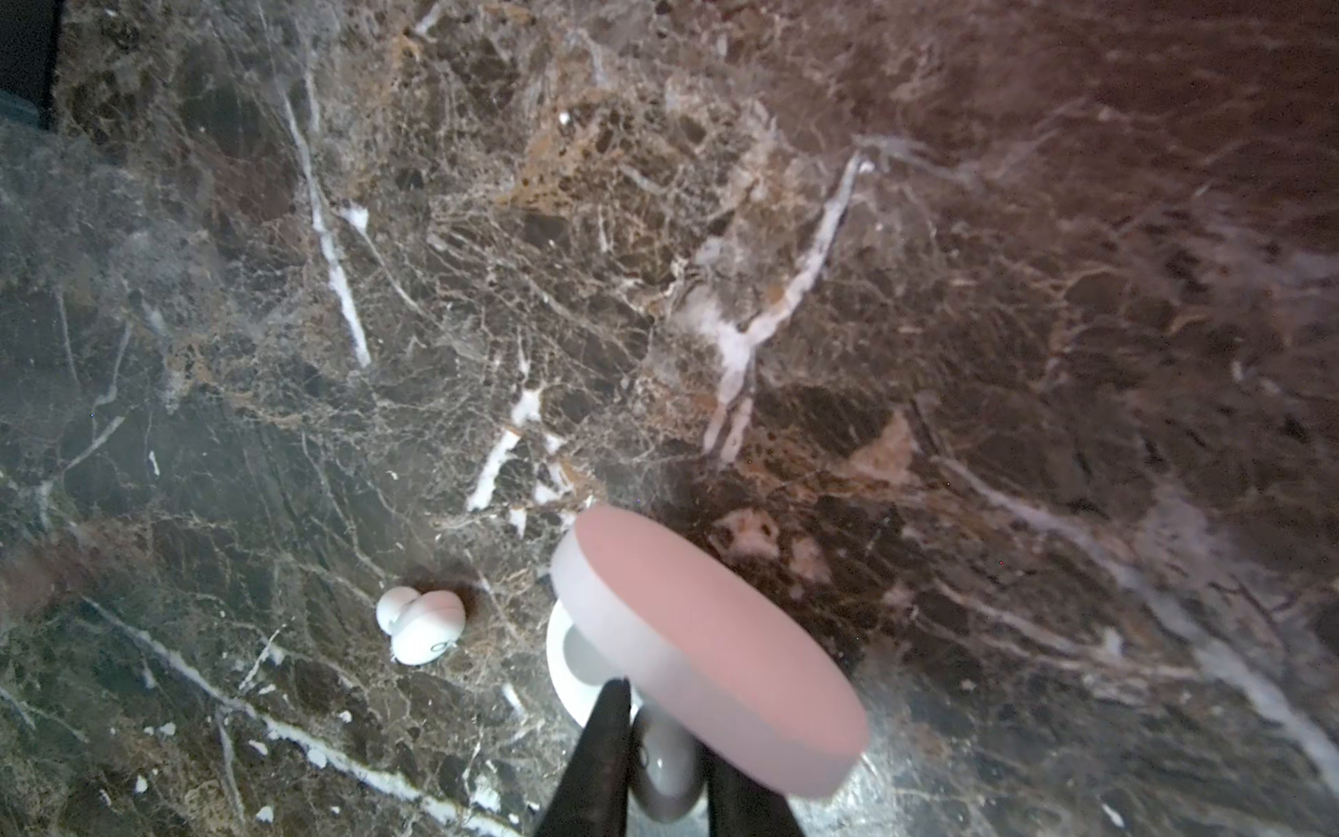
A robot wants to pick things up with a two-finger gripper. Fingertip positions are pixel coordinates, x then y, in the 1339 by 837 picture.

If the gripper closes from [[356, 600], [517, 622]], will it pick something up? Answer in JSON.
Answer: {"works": true}

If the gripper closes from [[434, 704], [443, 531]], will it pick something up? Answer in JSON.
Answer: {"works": true}

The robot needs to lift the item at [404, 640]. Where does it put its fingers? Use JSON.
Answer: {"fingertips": [[429, 547], [436, 691]]}

